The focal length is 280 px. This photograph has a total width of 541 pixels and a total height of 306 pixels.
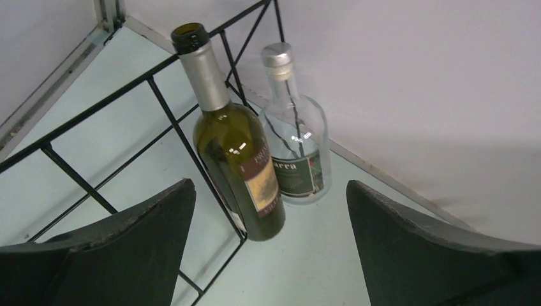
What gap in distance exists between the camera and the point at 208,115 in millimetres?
254

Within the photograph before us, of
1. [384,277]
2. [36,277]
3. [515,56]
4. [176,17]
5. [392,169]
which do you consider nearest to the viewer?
[36,277]

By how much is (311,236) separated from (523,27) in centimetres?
37.8

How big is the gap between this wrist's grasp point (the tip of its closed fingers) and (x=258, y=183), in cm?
14.6

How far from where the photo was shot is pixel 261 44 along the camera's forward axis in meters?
0.410

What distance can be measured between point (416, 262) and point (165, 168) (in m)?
0.375

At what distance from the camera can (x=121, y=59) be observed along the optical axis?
41.4 centimetres

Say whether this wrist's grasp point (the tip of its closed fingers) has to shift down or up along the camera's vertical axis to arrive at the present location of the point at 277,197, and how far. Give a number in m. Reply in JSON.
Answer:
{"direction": "down", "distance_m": 0.037}

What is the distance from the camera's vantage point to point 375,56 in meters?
0.356

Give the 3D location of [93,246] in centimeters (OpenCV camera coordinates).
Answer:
(-4.5, 2.3, 6.7)

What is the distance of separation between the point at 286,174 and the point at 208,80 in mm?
172

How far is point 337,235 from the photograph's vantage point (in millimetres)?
491

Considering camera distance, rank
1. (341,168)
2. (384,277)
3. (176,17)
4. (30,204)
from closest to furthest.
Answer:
(384,277) < (30,204) < (176,17) < (341,168)

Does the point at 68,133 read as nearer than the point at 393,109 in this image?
Yes

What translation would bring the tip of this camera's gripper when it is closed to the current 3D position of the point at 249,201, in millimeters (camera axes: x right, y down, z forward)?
(-23, 36, 159)

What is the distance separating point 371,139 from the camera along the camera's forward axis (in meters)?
0.514

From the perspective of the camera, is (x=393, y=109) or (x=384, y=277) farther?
(x=393, y=109)

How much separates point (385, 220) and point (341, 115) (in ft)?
1.320

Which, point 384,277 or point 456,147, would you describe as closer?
point 384,277

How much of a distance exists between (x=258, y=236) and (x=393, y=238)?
11.61 inches

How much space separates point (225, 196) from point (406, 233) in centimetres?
24.8

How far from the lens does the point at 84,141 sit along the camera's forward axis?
0.363 metres

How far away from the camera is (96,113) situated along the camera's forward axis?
37.9cm

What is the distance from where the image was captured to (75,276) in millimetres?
61

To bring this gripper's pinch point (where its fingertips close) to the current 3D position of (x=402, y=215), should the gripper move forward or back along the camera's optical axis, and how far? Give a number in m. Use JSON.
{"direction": "back", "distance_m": 0.056}

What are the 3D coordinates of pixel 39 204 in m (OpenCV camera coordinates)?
(-0.279, 0.062, 0.325)

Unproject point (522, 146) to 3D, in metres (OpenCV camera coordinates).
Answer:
(0.367, -0.010, 0.399)
